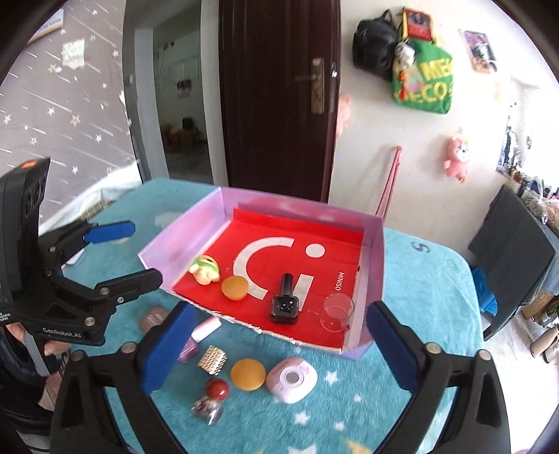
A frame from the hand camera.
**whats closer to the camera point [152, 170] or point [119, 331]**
Point [119, 331]

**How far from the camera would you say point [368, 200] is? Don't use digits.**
One thousand two hundred sixty-six millimetres

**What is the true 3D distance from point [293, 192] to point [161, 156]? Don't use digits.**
One thousand eight hundred nineteen millimetres

